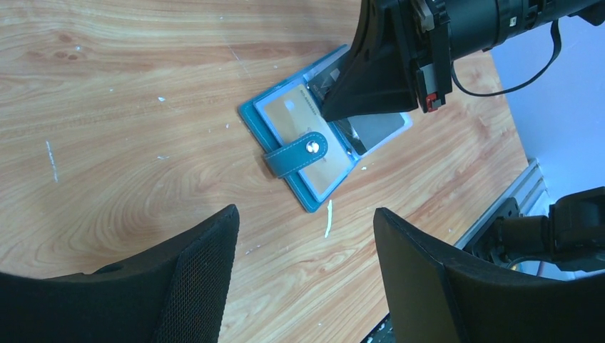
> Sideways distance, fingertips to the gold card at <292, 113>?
The off-center distance of the gold card at <292, 113> from the gripper centerline is 0.014 m left.
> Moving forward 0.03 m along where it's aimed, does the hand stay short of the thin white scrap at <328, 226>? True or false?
true
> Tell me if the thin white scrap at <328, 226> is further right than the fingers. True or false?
true
